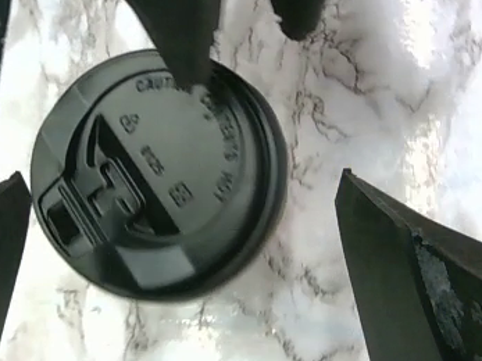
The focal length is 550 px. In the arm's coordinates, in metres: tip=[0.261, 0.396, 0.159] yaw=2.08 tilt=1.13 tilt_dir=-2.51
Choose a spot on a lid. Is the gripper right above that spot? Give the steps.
Lid: pixel (157, 182)
Where the gripper would land: (203, 202)
Error right in the image ≈ -0.015 m
Error up in the image ≈ 0.007 m
Image right, in the arm's axes = (cos(yaw), sin(yaw)) = (cos(2.08), sin(2.08)) = (-0.487, 0.873)
Image up, in the arm's axes = (-sin(yaw), cos(yaw)) = (-0.873, -0.487)
Move = error right * image right + error up * image up = -0.015 * (-0.487, 0.873) + 0.007 * (-0.873, -0.487) = (0.001, -0.017) m
Goal = tip + move = (0.261, 0.396) + (0.001, -0.017) = (0.262, 0.379) m
Distance to move = sqrt(0.001^2 + (-0.017)^2) = 0.017 m
Lined up (within 0.02 m)? 0.017 < 0.02, so yes
